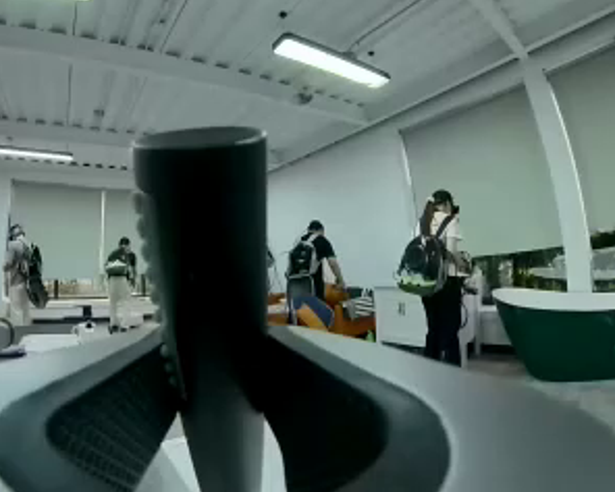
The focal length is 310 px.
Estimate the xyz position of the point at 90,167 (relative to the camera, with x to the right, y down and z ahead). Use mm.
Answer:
(-3644, -1217, 4346)

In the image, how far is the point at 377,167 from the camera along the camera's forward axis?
4.006m

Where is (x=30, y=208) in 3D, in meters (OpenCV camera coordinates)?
(-4.494, -0.396, 3.873)

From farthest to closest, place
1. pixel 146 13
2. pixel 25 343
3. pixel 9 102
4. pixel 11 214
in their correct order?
1. pixel 11 214
2. pixel 9 102
3. pixel 146 13
4. pixel 25 343

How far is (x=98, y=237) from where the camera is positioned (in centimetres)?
470.4

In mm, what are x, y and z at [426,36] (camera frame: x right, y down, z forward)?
(1132, -1728, 2341)

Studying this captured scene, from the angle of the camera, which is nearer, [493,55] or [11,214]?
[493,55]

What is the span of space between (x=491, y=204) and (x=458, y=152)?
65.4 cm

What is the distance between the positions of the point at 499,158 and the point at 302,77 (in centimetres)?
216.7

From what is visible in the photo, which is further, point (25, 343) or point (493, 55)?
point (493, 55)

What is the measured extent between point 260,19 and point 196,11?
0.483 meters

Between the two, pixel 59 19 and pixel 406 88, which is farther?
pixel 406 88

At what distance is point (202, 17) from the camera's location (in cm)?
172.6

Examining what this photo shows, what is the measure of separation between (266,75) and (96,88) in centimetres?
171.3

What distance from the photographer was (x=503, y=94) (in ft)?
9.354

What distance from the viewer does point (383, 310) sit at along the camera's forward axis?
346.9 cm

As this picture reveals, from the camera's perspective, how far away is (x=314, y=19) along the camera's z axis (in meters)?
1.966

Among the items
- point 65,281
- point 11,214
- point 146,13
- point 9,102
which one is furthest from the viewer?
point 65,281

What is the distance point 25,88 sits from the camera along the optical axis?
77.28 inches

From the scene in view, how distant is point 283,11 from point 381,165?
8.082ft

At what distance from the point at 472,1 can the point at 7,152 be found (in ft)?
16.383

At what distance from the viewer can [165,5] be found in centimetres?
151.7

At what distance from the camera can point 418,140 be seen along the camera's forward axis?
11.825 ft
